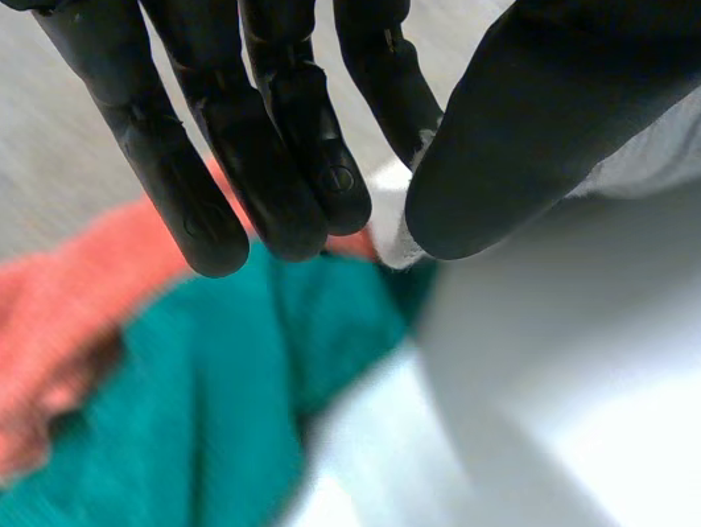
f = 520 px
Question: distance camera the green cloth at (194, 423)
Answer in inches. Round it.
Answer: ~11 in

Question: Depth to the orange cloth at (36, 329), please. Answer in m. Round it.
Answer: ~0.34 m

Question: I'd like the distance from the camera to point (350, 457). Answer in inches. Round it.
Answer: ~12 in

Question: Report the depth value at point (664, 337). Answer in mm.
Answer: ~237 mm

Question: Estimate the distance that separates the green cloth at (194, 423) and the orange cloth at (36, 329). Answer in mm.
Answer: ~146 mm

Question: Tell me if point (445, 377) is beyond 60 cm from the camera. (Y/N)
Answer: N

